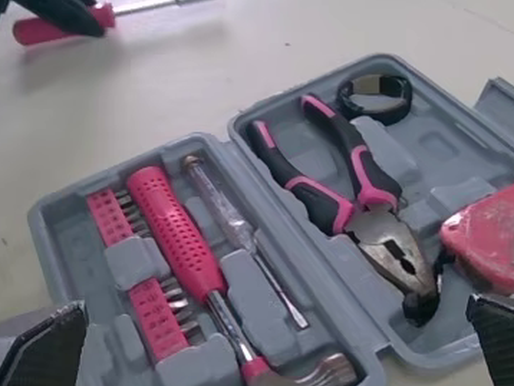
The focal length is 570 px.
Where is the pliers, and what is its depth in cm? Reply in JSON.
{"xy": [368, 218], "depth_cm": 28.9}
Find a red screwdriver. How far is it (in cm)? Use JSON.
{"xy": [29, 30], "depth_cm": 45.8}
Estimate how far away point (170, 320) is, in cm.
26.9
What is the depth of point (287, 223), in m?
0.296
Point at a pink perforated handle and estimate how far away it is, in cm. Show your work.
Position in the image: (180, 238)
Edge pixels: (159, 243), (194, 224)
Apparent span = sqrt((194 - 159)^2 + (243 - 224)^2) = 40 px
Actual span: about 2.1 cm
Depth = focal length * actual span / apparent span = 570 * 2.1 / 40 = 29.9 cm
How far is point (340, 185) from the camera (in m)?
0.314
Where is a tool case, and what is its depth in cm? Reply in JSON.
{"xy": [454, 154], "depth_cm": 31.0}
